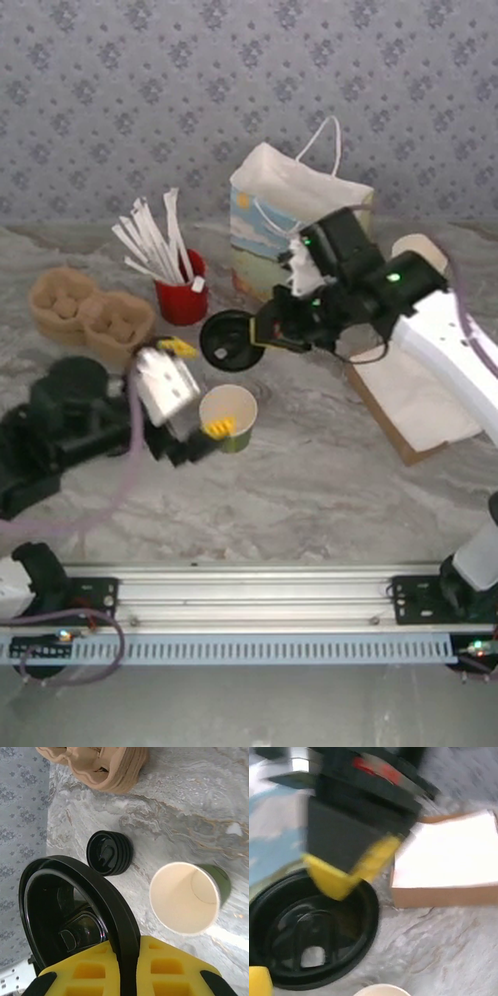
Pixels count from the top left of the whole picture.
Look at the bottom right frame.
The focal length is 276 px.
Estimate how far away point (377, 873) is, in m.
0.215
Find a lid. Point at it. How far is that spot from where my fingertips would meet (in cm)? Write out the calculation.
Where the fingertips would meet: at (394, 982), depth: about 9.3 cm
Lid: at (308, 928), depth: about 19.8 cm
Forward = object depth - fingertip depth = 19.8 - 9.3 = 10.5 cm
Right of the fingertips: about -6.0 cm
Down from the fingertips: about 0.0 cm
Distance = sqrt(forward^2 + right^2 + down^2) = sqrt(10.5^2 + (-6.0)^2 + 0.0^2) = 12.1 cm
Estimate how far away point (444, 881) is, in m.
0.482
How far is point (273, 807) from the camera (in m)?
0.364
